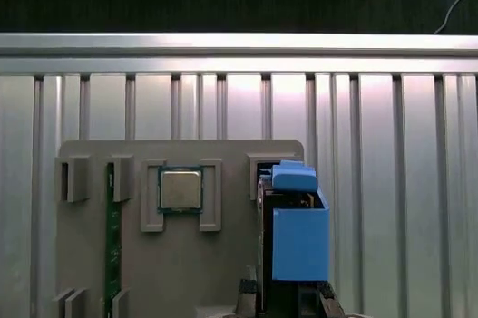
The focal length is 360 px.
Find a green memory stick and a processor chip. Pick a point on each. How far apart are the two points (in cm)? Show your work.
Green memory stick: pixel (113, 253), depth ≈ 28.2 cm
Processor chip: pixel (180, 187), depth ≈ 28.9 cm
Difference across the image ≈ 7.3 cm
Depth difference = 28.9 - 28.2 = 0.7 cm
Straight-line distance = sqrt(difference across the image^2 + depth difference^2) = sqrt(7.3^2 + 0.7^2) = 7.3 cm
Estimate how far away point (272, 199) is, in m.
0.14
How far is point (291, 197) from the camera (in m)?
0.14
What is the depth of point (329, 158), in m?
0.32
